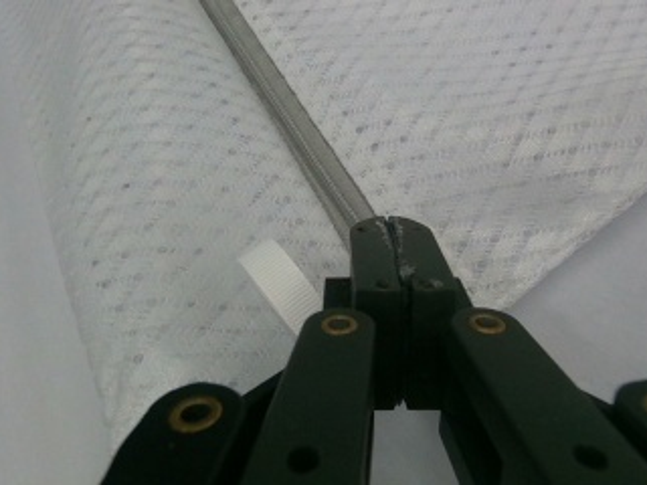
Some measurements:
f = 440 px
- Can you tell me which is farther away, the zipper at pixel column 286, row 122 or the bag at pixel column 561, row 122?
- The zipper
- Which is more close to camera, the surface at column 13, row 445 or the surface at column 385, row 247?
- The surface at column 385, row 247
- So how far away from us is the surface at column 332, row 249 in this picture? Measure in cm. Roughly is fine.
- ~10 centimetres
